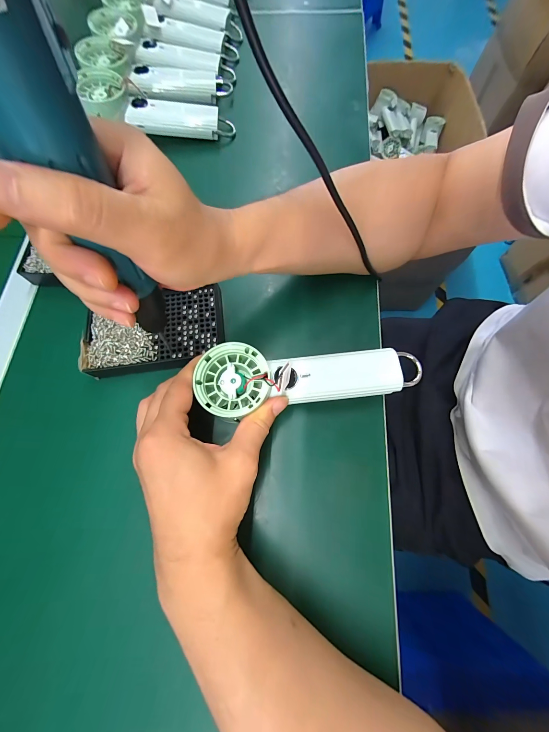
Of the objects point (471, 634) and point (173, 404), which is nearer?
point (173, 404)

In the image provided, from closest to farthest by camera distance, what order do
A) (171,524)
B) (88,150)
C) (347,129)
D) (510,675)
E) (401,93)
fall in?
(88,150)
(171,524)
(347,129)
(510,675)
(401,93)

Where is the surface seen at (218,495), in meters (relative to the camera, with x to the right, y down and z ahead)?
(-0.036, 0.083, 0.177)

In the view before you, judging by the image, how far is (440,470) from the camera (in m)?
0.378

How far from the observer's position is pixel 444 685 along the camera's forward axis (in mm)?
563

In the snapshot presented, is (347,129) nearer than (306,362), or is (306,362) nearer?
(306,362)

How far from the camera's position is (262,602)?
0.563 feet

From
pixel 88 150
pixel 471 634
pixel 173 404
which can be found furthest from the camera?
pixel 471 634

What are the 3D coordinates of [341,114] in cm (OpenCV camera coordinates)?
(9.6, -35.9, 39.1)

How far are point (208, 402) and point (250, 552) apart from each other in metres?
0.132

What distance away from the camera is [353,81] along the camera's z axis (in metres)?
0.410

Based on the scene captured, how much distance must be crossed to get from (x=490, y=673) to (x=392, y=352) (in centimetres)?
82.5

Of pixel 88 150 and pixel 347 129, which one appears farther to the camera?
pixel 347 129

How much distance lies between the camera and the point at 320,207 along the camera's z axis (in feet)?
0.730

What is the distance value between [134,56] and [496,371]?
0.620m

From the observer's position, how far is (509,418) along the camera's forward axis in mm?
288

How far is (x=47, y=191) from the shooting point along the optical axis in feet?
0.341

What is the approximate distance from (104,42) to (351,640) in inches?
28.54

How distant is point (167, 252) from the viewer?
139 mm

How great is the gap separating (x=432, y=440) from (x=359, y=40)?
657 millimetres

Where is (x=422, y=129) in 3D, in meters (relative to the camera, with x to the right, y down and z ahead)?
(0.570, -0.913, 1.057)

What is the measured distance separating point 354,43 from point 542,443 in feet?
2.115

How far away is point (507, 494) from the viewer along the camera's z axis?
0.233 m
